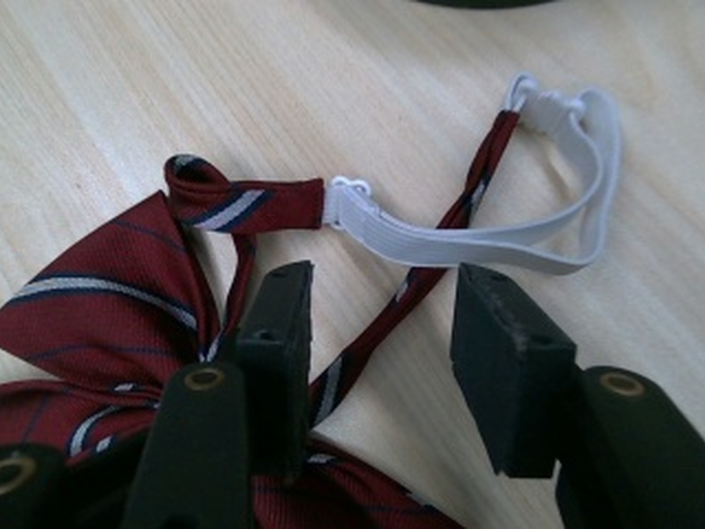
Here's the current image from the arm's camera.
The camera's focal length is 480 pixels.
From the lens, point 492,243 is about 10.2 cm away.
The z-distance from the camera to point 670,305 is 12.4 cm.
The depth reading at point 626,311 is 12.5 cm.
